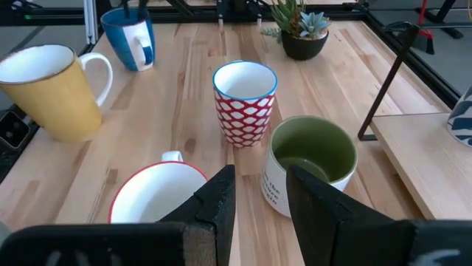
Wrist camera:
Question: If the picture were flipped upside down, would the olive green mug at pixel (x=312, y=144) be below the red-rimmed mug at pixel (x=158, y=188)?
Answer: yes

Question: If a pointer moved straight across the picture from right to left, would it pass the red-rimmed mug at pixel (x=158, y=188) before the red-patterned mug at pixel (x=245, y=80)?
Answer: no

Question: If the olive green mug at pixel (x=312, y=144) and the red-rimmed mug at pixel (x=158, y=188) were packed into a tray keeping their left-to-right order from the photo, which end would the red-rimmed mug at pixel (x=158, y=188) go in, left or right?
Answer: left

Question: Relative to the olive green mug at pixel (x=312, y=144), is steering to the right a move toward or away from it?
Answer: toward

